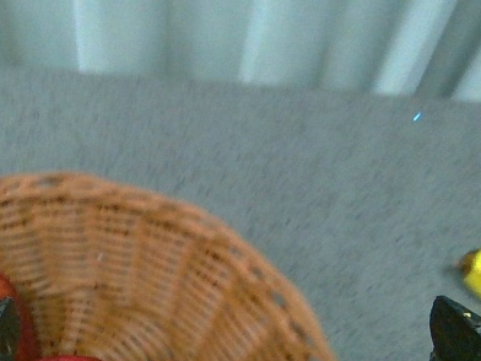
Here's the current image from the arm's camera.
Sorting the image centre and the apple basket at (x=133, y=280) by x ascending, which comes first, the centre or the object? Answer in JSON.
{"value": "the object"}
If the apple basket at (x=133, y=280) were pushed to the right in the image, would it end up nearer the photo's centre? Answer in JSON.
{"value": "yes"}
